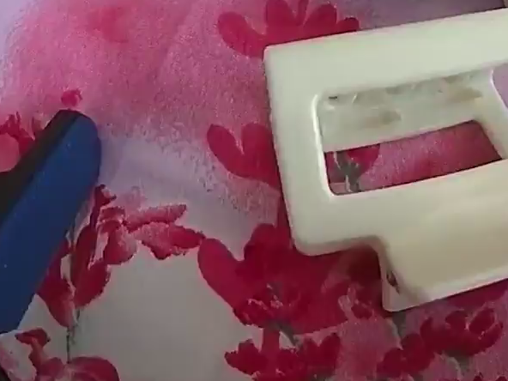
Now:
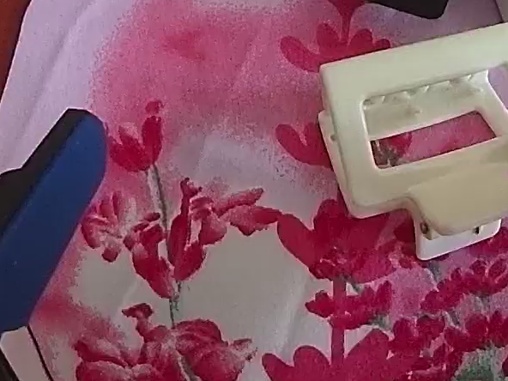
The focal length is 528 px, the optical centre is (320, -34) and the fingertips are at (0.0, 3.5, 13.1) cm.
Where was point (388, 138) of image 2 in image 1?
[349, 151]
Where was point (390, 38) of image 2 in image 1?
[358, 18]
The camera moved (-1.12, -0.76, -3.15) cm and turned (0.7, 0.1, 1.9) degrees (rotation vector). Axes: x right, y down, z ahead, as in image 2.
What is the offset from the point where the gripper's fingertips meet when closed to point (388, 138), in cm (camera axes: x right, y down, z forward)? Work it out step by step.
Same point in image 1: (349, 151)
Lens distortion: small
With the camera's turn undone = (349, 151) rotated by (-0.7, -0.1, -1.9) degrees = (354, 157)
Parallax in x = 354 − 388 = -34 px
Pixels from centre = 354 − 320 = 34 px
Depth = (focal length × move right − pixels from centre × move ahead) ÷ parallax = (528 × (-1.12) − 34 × (-3.15)) ÷ (-34) = (-591.36 − (-107.1)) ÷ (-34) = -484.26 ÷ (-34) = 14.2 cm
Right of the camera ≈ 1.9 cm
Down from the camera ≈ 4.8 cm
From the fingertips = (right, down, depth) − fingertips = (1.9, 4.8, 14.2) − (0.0, 3.5, 13.1) = (1.9, 1.3, 1.1) cm
Between the fingers? maybe
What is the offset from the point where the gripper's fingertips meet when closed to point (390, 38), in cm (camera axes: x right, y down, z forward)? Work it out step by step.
Same point in image 1: (358, 18)
Lens distortion: small
With the camera's turn undone = (358, 18) rotated by (-0.7, -0.1, -1.9) degrees = (359, 23)
Parallax in x = 359 − 390 = -31 px
Pixels from centre = 359 − 320 = 39 px
Depth = (focal length × move right − pixels from centre × move ahead) ÷ parallax = (528 × (-1.12) − 39 × (-3.15)) ÷ (-31) = (-591.36 − (-122.85)) ÷ (-31) = -468.51 ÷ (-31) = 15.1 cm
Right of the camera = (x − centre x) × depth ÷ focal length = (390 − 320) × 15.1 ÷ 528 = 2.0 cm
Down from the camera = (y − centre y) × depth ÷ focal length = (38 − (-34)) × 15.1 ÷ 528 = 2.1 cm
From the fingertips = (right, down, depth) − fingertips = (2.0, 2.1, 15.1) − (0.0, 3.5, 13.1) = (2.0, -1.4, 2.0) cm
Between the fingers? no
